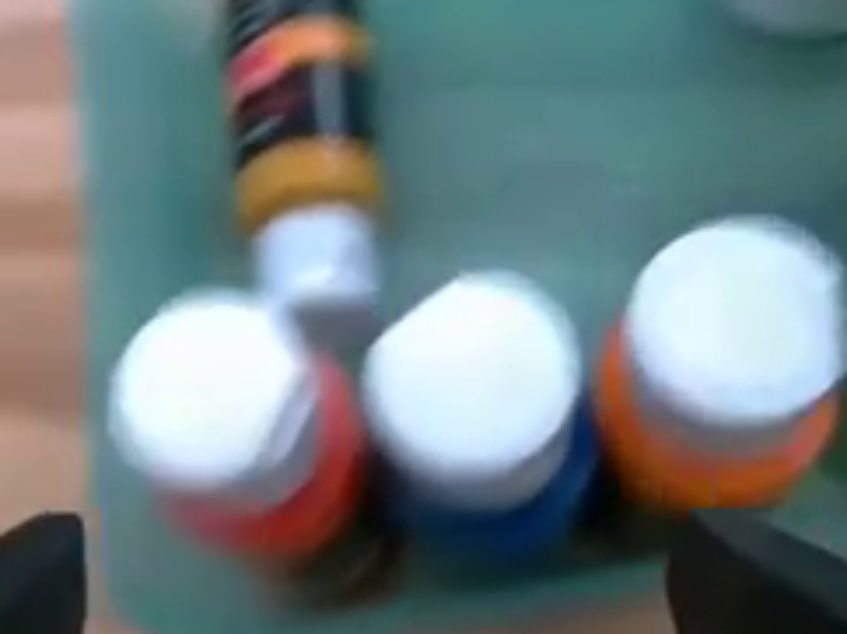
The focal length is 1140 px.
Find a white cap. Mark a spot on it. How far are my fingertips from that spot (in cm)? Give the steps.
Where the fingertips would meet: at (402, 545), depth ≈ 10.9 cm
White cap: at (474, 359), depth ≈ 14.7 cm
Ahead = object depth - fingertip depth = 14.7 - 10.9 = 3.8 cm
Right of the fingertips ≈ 1.3 cm
Down from the fingertips ≈ -1.8 cm
Straight-line distance = √(ahead² + right² + down²) = √(3.8² + 1.3² + (-1.8)²) = 4.4 cm
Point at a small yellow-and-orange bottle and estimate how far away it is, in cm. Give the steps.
Location: (295, 43)
Opposite edges: (234, 139), (367, 129)
Span in the image = √((367 - 234)² + (139 - 129)²) = 133 px
Real span ≈ 2.9 cm
Depth = focal length × real span / span in the image = 1140 × 2.9 / 133 = 24.9 cm
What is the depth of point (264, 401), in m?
0.15
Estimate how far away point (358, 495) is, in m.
0.18
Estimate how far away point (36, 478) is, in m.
0.27
